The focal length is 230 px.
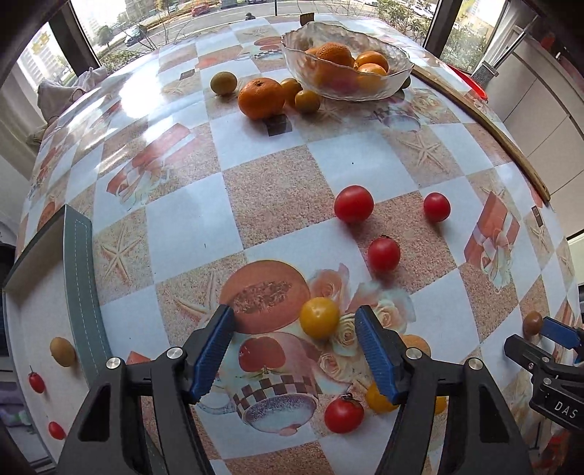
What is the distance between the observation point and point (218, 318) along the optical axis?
0.101 meters

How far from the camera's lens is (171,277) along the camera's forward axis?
129mm

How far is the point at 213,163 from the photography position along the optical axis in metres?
0.153

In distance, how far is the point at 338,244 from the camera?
0.135 meters

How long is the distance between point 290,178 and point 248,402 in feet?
0.477

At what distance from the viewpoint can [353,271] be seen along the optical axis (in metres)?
0.130

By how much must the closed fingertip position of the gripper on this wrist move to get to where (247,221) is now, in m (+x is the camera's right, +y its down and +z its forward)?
(-0.029, -0.053, 0.009)

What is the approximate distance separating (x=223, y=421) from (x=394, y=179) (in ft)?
0.660

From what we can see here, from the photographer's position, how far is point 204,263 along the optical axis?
0.132 metres

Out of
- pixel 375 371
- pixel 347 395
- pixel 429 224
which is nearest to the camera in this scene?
pixel 375 371

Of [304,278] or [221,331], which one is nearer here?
[221,331]

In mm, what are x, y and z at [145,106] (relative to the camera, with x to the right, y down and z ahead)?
(-177, -170, 183)

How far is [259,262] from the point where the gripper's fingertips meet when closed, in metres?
0.034

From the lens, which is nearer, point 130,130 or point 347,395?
point 347,395

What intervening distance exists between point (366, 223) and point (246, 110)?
12.7 cm

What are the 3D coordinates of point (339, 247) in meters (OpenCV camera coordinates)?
(0.028, -0.001, 0.134)

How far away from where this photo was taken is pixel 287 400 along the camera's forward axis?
0.109 metres

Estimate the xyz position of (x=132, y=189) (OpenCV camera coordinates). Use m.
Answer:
(-0.136, -0.051, 0.149)

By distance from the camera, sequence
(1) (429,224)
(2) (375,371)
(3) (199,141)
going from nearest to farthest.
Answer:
(2) (375,371) < (1) (429,224) < (3) (199,141)

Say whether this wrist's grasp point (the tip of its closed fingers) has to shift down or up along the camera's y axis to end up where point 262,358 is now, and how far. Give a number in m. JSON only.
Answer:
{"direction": "down", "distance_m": 0.027}

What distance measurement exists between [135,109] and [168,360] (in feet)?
0.934

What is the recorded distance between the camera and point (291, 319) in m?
0.123

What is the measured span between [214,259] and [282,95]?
0.135 metres

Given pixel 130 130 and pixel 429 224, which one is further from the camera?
pixel 130 130

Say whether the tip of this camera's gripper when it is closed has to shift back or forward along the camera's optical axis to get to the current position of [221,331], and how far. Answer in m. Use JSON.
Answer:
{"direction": "back", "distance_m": 0.036}

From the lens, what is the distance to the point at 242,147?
0.157 metres

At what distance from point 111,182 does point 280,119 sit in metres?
0.166
